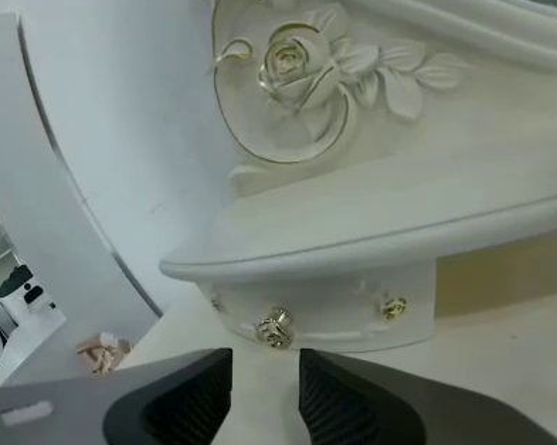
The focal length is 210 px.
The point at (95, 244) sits 58 cm from the camera.
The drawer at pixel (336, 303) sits 11 cm from the camera.
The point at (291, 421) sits 9 cm from the camera.
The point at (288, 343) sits 12 cm from the camera.
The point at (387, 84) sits 15 cm from the camera.
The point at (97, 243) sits 58 cm from the camera.
